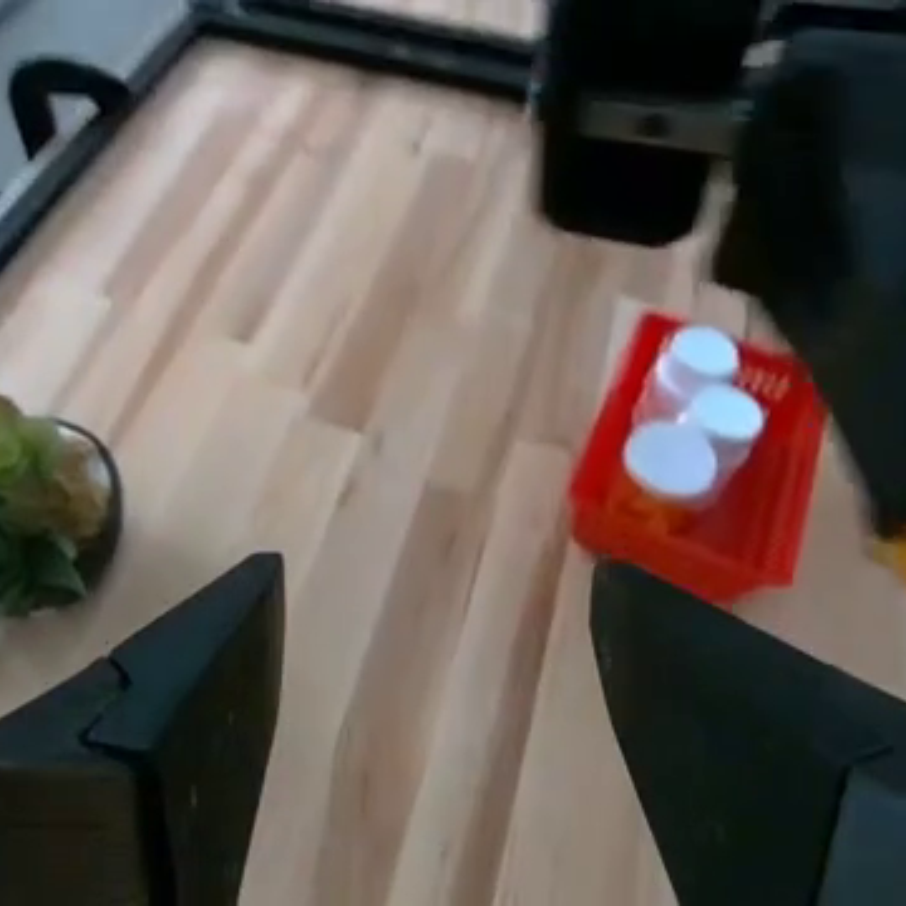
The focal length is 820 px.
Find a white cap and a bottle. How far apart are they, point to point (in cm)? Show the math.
White cap: at (668, 456), depth ≈ 41.0 cm
Bottle: at (698, 363), depth ≈ 44.2 cm
Difference across the image ≈ 5.8 cm
Depth difference = 44.2 − 41.0 = 3.2 cm
Total distance = √(difference across the image² + depth difference²) = √(5.8² + 3.2²) = 6.6 cm
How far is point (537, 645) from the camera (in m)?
0.422
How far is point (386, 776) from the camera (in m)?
0.382
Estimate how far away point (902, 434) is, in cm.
11.9
